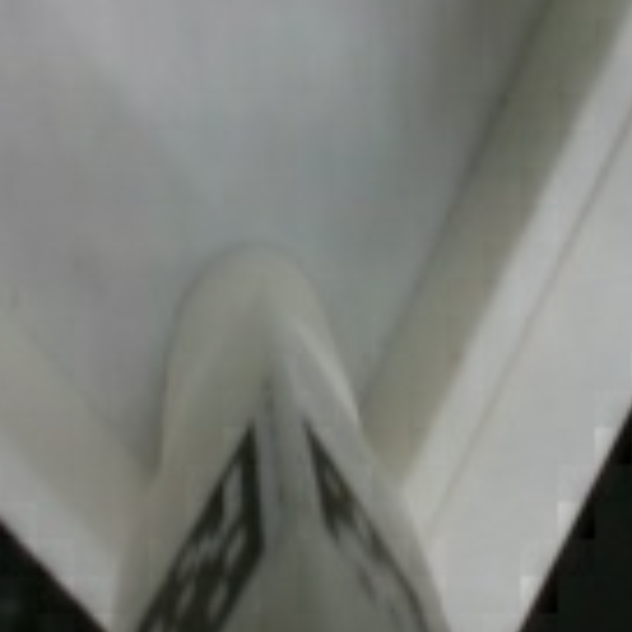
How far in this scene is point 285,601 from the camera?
61 millimetres

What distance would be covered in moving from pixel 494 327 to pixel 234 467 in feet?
0.18

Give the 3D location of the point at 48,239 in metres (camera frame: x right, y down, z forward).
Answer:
(-0.048, -0.008, 0.131)

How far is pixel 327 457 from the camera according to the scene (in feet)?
0.27

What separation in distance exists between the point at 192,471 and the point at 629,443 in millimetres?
112

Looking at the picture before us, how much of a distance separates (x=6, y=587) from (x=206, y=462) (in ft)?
0.25

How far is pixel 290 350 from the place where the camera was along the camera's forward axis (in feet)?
0.30

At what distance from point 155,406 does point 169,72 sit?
0.04 m

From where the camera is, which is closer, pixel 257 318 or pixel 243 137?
pixel 257 318

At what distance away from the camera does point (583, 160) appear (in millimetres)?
119

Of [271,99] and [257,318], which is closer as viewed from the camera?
[257,318]

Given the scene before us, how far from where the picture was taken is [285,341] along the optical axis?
0.304ft

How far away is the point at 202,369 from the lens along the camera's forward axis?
11.7cm

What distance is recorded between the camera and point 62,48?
12.6 centimetres

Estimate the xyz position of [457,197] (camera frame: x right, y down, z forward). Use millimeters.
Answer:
(28, -13, 143)

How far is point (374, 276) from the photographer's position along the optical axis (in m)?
0.14

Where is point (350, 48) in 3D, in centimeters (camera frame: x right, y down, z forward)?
(0.6, -2.8, 13.5)

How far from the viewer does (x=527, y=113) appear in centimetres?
13.2

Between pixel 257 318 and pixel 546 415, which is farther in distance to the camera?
pixel 546 415

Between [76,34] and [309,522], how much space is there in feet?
0.27
